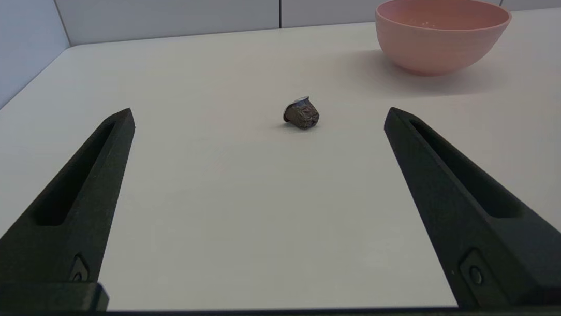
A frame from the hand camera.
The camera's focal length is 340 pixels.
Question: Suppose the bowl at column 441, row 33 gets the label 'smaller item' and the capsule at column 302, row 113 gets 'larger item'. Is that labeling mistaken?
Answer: yes

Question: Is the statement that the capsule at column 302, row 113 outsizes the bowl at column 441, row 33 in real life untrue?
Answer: yes

